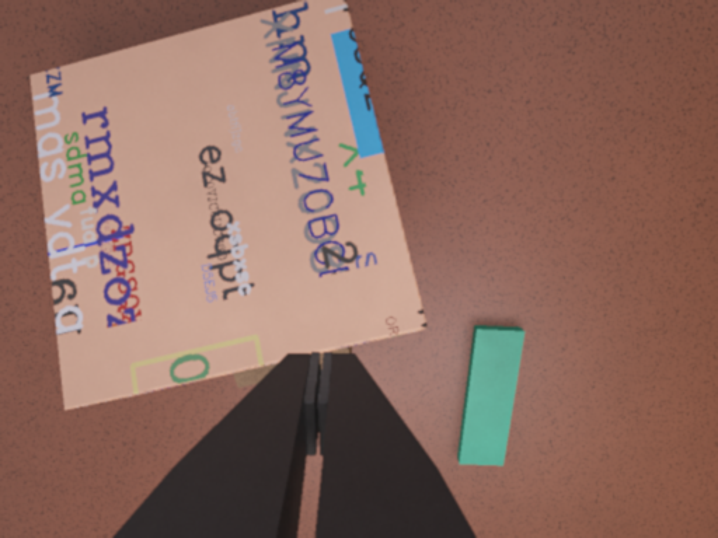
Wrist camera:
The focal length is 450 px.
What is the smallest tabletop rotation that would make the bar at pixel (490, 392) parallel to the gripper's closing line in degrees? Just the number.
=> 88
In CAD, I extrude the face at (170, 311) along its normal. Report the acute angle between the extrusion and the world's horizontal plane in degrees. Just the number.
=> 65
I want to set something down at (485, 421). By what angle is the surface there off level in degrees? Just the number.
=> 0
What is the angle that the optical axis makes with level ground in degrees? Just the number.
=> 74
